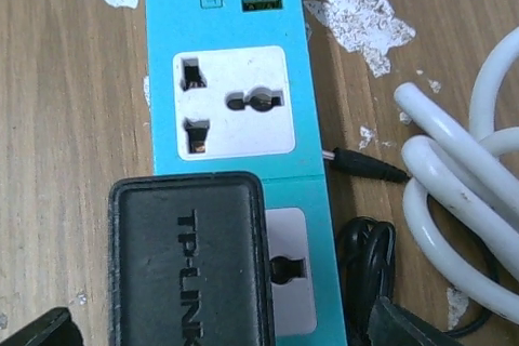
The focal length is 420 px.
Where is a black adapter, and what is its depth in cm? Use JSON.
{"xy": [193, 340], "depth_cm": 6.5}
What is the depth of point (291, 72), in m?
0.13
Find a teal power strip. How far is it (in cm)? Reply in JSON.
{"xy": [234, 107], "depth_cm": 12.5}
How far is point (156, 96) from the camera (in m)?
0.12
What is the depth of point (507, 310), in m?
0.12
